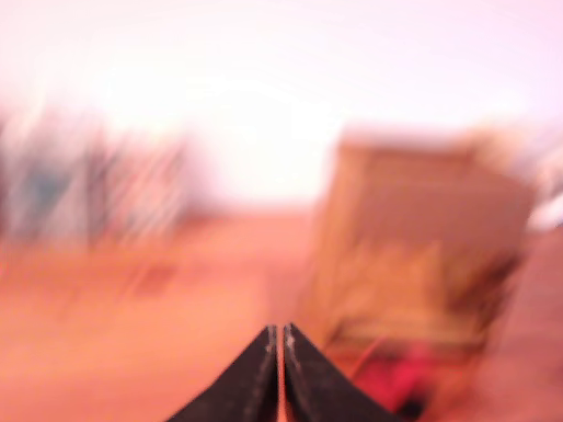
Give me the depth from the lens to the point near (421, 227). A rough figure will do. 0.39 m.
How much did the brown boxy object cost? I can't tell its price from the photo.
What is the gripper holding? Nothing that can be seen.
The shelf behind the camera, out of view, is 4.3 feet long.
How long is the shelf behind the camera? 4.3 feet
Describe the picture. A very blurry view of an orange-brown surface with a brown boxy object on the right, something red near it, pale blurred shapes on the left, and dark gripper tips at the bottom.
